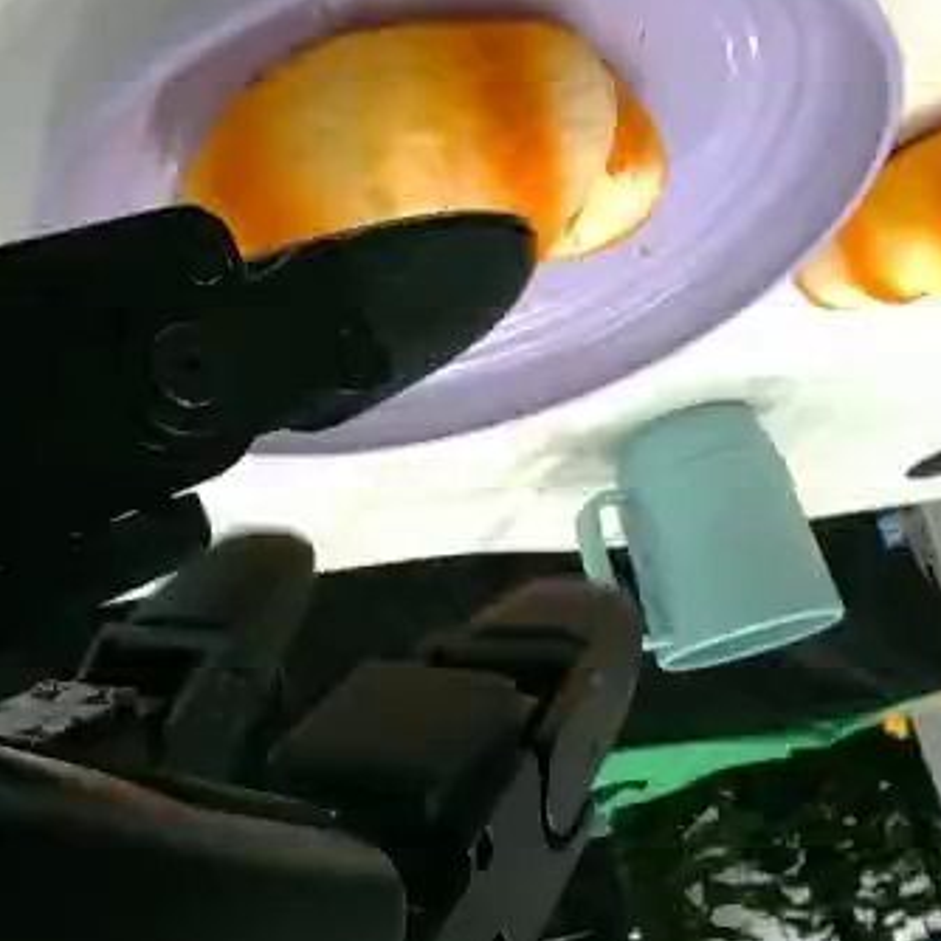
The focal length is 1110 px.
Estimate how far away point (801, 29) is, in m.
0.221
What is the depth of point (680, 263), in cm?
30.6
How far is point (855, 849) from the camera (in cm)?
395.9
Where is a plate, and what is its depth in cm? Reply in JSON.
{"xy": [753, 49], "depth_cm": 23.2}
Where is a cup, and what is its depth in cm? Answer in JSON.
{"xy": [736, 584], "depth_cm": 42.7}
